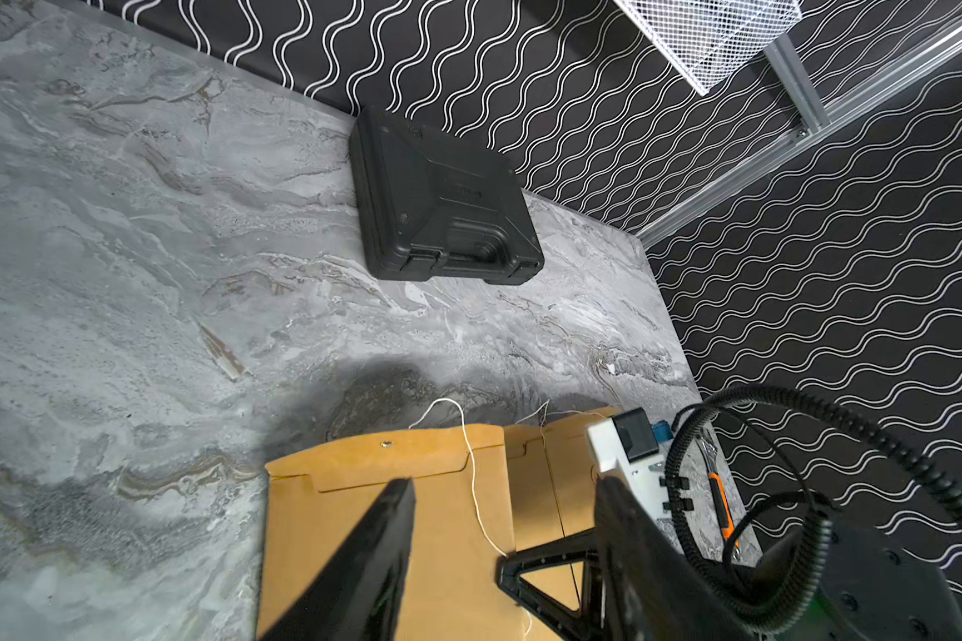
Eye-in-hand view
| camera depth of the tool case seen at (445, 218) (inches) | 16.4 |
| sideways alignment to the tool case seen at (445, 218) (inches; use signs: + is left) | 2.8 |
